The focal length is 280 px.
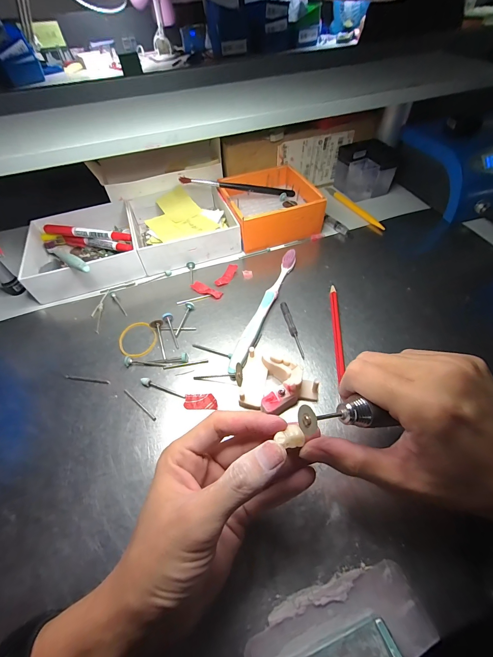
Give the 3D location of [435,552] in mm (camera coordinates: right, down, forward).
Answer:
(123, 145, 179)

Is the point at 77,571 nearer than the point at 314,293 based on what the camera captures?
Yes

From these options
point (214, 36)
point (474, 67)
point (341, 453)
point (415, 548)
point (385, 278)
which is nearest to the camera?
point (341, 453)

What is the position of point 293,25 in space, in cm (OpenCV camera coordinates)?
(21.4, -137.0, 124.9)

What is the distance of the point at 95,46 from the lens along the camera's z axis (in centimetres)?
144.5

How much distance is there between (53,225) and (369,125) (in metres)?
0.503

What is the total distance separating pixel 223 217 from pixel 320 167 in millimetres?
197

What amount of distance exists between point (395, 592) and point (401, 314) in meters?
0.231

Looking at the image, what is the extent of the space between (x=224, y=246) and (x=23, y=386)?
0.880 feet

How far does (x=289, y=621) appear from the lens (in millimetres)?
163

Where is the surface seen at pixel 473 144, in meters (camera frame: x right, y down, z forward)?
(0.306, -0.247, 0.372)

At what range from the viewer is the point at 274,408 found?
0.727ft

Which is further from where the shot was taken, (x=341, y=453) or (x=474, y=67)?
(x=474, y=67)

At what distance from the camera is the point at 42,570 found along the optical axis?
7.24 inches

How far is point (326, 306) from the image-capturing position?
0.305 metres

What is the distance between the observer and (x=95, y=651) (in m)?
0.123

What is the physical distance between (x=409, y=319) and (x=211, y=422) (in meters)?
0.241

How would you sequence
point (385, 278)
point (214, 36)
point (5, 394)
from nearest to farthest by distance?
point (5, 394) → point (385, 278) → point (214, 36)

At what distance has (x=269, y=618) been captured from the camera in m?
0.165

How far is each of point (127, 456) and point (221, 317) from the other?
158 mm

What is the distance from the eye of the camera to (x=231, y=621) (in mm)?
166

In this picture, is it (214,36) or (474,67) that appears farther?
(214,36)

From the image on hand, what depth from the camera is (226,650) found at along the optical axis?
159 mm
